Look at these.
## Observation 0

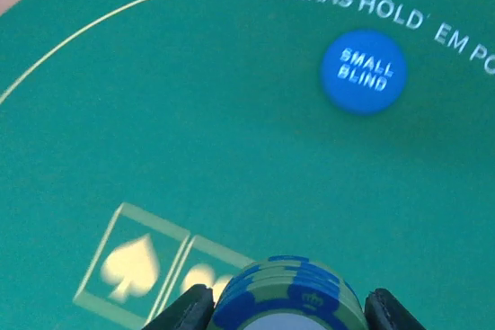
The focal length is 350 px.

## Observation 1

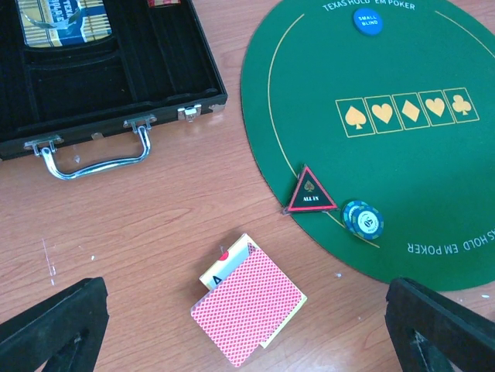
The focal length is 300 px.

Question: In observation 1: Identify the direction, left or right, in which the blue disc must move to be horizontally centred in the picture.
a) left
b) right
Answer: a)

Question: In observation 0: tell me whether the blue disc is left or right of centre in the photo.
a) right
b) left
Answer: a)

